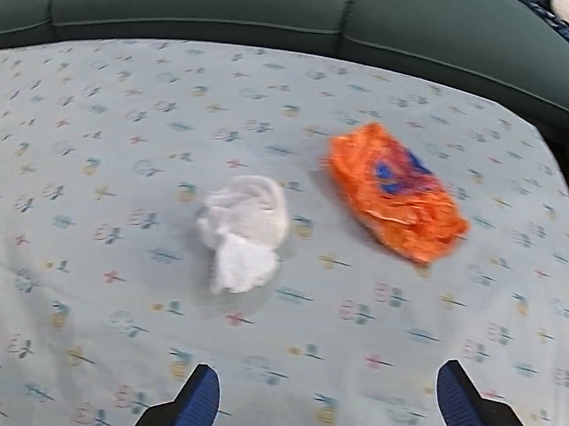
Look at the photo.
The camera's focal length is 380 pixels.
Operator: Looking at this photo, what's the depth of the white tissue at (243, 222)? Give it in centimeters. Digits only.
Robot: 25.6
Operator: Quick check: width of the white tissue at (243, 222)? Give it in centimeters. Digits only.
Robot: 6.2
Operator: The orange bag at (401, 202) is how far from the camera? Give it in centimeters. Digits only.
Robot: 29.1
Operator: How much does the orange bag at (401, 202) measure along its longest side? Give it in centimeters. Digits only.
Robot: 13.3
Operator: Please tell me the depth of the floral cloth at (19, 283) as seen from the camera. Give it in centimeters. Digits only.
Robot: 22.0
